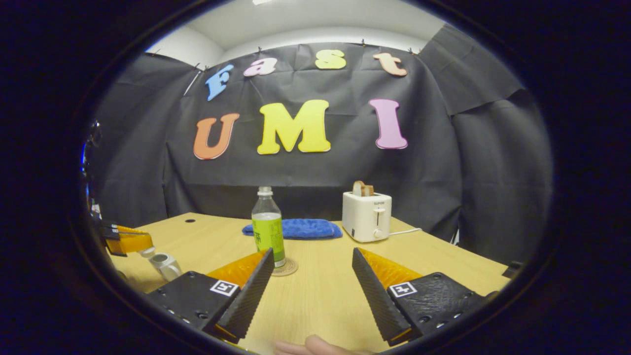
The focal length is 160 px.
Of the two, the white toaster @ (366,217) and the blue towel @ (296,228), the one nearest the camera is the white toaster.
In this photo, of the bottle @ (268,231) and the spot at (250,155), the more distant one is the spot at (250,155).
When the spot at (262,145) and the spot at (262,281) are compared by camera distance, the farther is the spot at (262,145).
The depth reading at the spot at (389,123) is 63.0 centimetres.
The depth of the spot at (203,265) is 25.6 centimetres.
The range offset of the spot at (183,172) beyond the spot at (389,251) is 39.4 centimetres.
